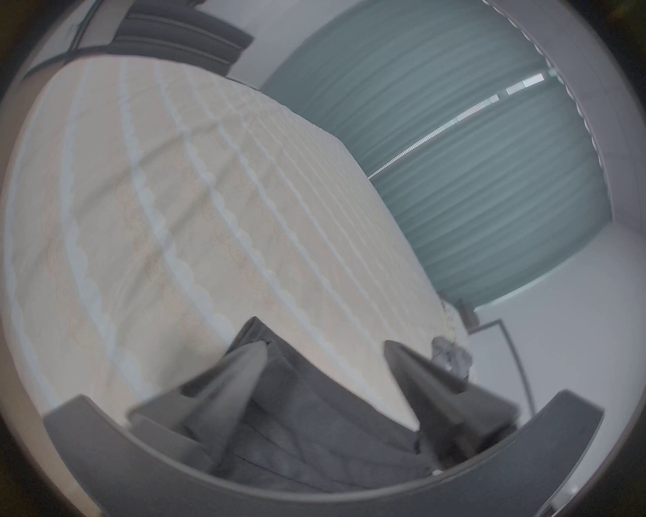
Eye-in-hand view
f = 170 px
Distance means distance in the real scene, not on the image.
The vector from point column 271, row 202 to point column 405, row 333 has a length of 17 in.
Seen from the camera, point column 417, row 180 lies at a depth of 52 in.
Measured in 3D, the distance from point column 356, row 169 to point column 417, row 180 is 30 in.
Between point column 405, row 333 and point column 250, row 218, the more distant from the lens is point column 405, row 333.
